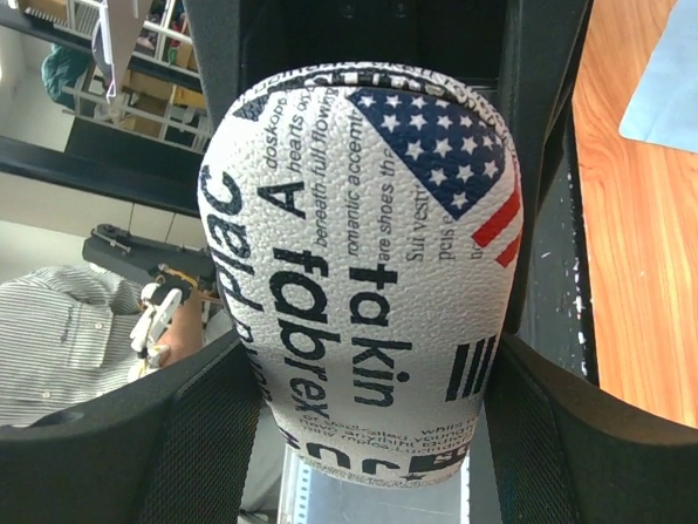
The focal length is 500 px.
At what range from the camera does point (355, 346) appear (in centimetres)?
10.1

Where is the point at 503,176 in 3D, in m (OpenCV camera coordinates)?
(0.025, -0.014, 0.079)

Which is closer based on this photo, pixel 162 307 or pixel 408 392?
pixel 408 392

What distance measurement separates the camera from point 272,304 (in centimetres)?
9.8

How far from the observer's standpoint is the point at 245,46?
12.0 cm

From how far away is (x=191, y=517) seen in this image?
93 millimetres

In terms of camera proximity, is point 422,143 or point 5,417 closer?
point 422,143

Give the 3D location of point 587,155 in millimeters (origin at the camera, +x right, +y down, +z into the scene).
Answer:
(171, -77, 347)

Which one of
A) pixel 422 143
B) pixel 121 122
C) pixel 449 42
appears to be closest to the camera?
pixel 422 143

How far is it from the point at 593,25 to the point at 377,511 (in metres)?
0.479

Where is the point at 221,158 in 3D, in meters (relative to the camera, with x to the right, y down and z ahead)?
(-0.021, -0.017, 0.085)

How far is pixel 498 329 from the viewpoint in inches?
3.97

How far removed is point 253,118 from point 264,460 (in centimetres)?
87.8

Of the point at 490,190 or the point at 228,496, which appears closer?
the point at 490,190

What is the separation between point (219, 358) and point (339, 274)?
0.037 meters

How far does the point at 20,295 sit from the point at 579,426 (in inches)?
42.20

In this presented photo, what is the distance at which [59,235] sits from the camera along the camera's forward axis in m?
3.954

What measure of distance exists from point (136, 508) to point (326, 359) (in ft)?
0.140

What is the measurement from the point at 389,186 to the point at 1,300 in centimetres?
104.7

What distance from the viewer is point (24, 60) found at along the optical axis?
352.5 cm

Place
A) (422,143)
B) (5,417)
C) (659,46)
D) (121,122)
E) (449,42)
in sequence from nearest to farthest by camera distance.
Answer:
(422,143)
(449,42)
(659,46)
(5,417)
(121,122)

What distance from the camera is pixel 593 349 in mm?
309

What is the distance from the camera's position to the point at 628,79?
0.327 meters
